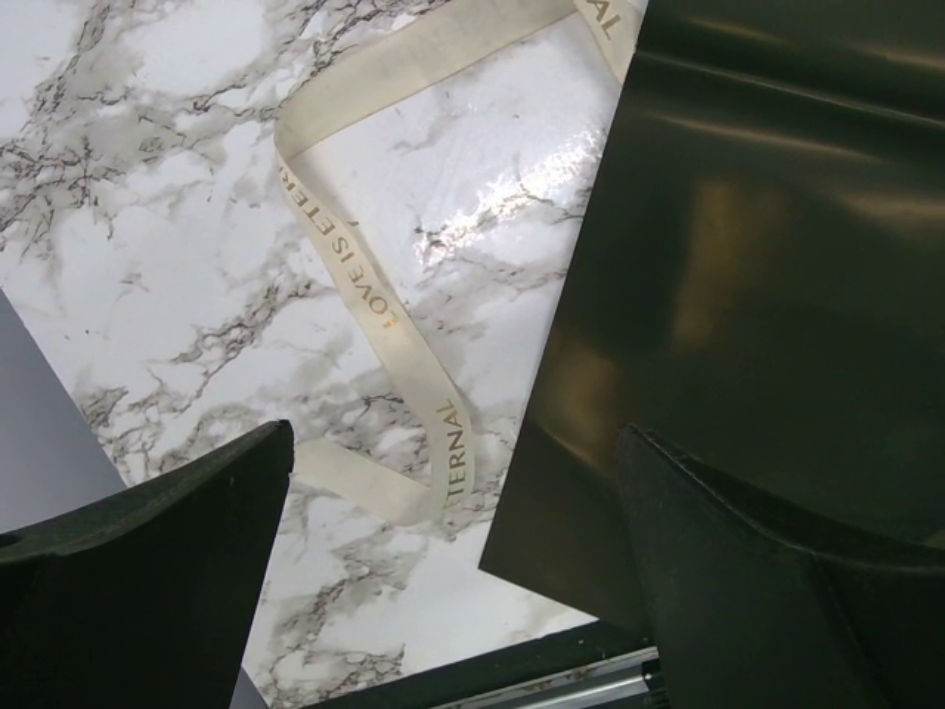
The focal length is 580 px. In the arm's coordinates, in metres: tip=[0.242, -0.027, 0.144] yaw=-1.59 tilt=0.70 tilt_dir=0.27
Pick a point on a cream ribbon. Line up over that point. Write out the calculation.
Cream ribbon: pixel (467, 30)
Where the gripper would land: (527, 344)
Offset right in the picture ≈ -0.027 m
Offset up in the picture ≈ 0.137 m
Picture right, in the arm's axes = (cos(yaw), sin(yaw)) = (cos(-1.59), sin(-1.59)) = (-0.019, -1.000)
Picture up, in the arm's axes = (-sin(yaw), cos(yaw)) = (1.000, -0.019)
Move = offset right * picture right + offset up * picture up = -0.027 * (-0.019, -1.000) + 0.137 * (1.000, -0.019) = (0.138, 0.024) m
New position = tip + move = (0.242, -0.027) + (0.138, 0.024) = (0.380, -0.003) m
Distance to move = sqrt(0.138^2 + 0.024^2) = 0.140 m
Lined up before moving (within 0.02 m)? 0.140 >= 0.02, so no
